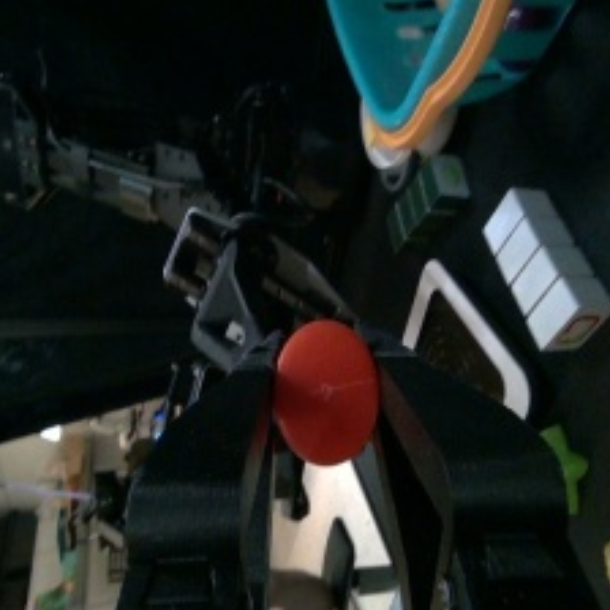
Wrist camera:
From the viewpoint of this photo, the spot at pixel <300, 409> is 11.3 centimeters away.
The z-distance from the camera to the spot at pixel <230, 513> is 7.1 centimeters.
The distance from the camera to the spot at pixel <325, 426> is 11.2 centimeters.
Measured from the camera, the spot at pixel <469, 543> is 7.2 centimeters away.
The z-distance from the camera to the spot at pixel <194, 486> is 7.2 centimeters.
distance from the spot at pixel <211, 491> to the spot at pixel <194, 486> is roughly 0.3 centimeters
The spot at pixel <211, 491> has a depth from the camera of 7.2 centimeters.
